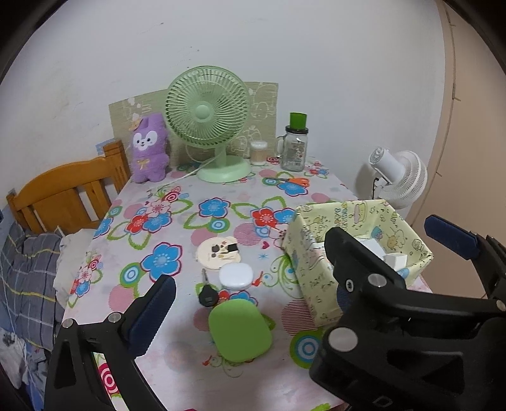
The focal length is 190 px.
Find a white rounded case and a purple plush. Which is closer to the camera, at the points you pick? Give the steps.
White rounded case: pixel (236, 276), depth: about 28.6 cm
Purple plush: pixel (149, 152), depth: about 50.6 cm
Compare the depths: 28.6 < 50.6
Closer: white rounded case
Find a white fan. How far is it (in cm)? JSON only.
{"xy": [398, 177], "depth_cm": 64.3}
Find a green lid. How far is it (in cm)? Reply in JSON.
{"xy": [298, 121], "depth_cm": 51.0}
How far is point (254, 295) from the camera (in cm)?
27.9
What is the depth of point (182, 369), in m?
0.18
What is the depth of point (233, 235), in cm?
37.9
